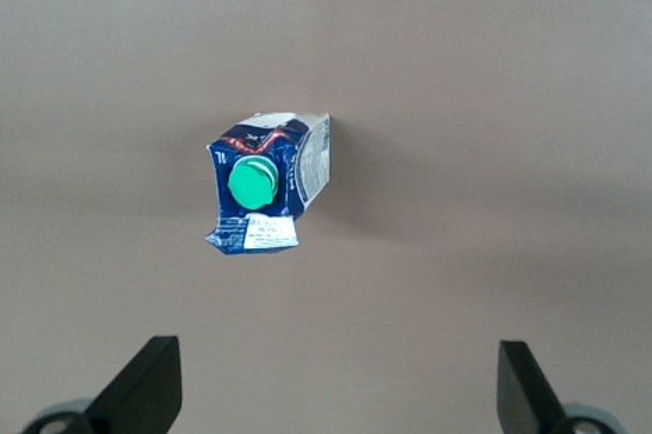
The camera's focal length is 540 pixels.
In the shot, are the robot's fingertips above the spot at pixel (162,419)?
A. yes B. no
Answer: A
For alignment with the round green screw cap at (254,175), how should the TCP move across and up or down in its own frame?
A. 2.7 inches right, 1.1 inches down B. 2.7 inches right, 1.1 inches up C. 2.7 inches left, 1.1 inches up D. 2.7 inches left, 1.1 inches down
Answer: C
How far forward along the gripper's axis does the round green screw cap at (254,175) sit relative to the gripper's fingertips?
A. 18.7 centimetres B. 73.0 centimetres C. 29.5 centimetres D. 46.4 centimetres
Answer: A
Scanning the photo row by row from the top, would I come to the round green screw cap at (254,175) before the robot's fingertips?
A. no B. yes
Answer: B
